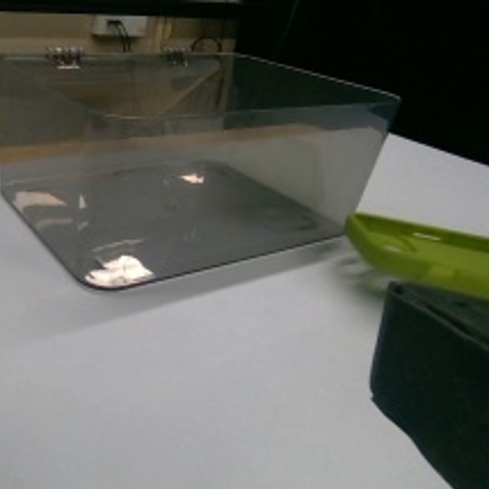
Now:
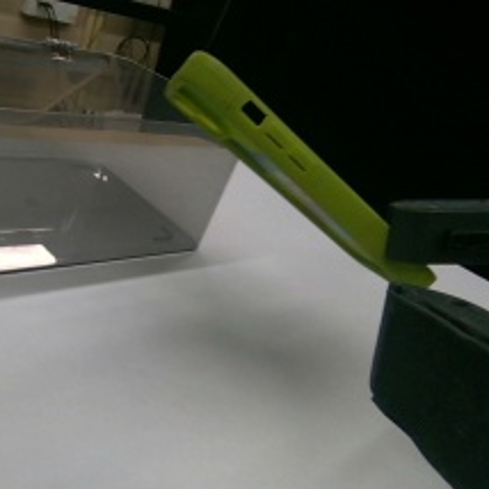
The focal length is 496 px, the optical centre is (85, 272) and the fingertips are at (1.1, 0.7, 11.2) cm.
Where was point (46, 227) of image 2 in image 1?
[194, 229]
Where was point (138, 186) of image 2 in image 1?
[267, 180]
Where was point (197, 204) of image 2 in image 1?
[338, 189]
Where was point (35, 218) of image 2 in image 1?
[180, 221]
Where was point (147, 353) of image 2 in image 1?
[309, 349]
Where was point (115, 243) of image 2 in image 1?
[262, 237]
